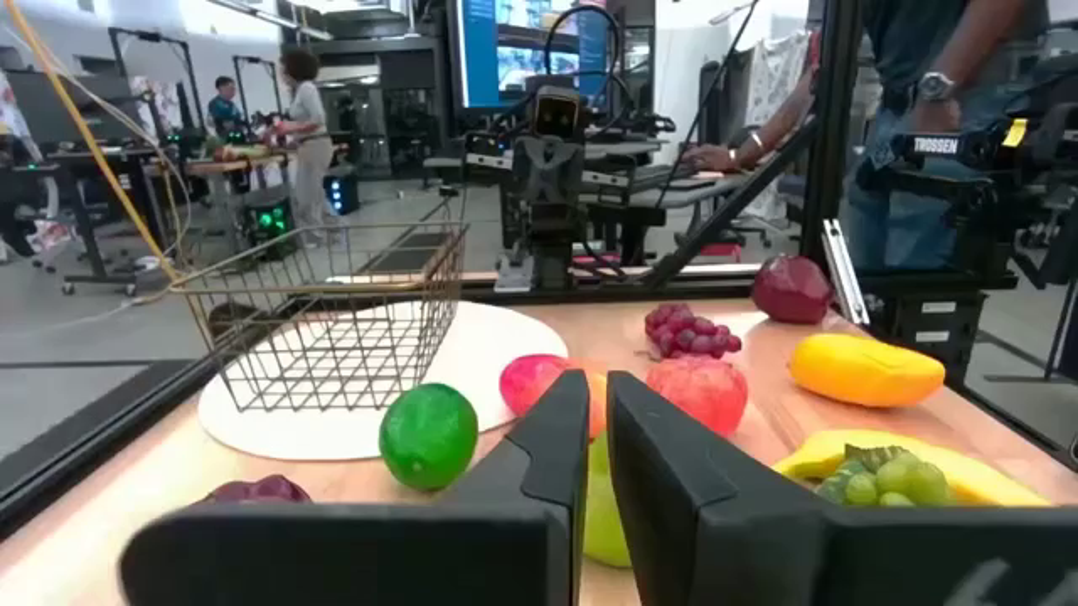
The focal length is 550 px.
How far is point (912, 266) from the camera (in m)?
0.85
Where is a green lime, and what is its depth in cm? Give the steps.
Location: (428, 435)
Edge pixels: (392, 473), (466, 399)
Apparent span = √((466 − 392)² + (473 − 399)²) = 105 px
Real span ≈ 7.1 cm
Distance = focal length × real span / apparent span = 550 × 7.1 / 105 = 37.2 cm
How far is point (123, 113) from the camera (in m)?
3.68
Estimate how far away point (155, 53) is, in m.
4.36
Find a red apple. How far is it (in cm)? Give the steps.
Location: (698, 381)
Edge pixels: (667, 360), (743, 414)
Apparent span = √((743 − 667)² + (414 − 360)²) = 93 px
Real span ≈ 6.8 cm
Distance = focal length × real span / apparent span = 550 × 6.8 / 93 = 40.2 cm
